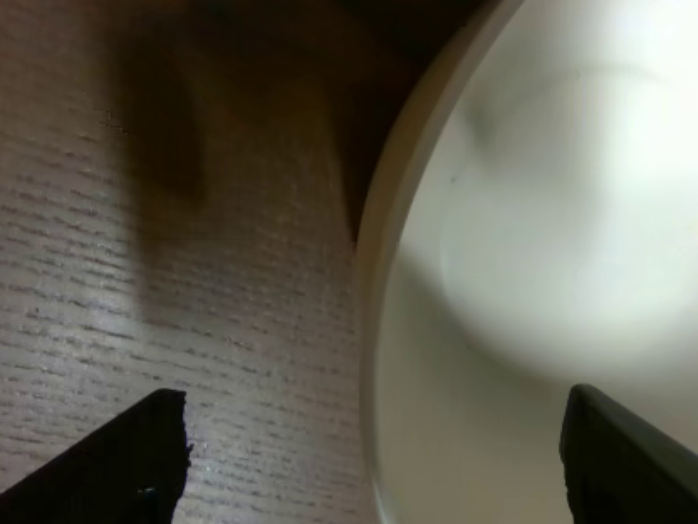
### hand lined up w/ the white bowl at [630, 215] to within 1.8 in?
nope

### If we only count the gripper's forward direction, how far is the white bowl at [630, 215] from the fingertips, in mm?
~76 mm

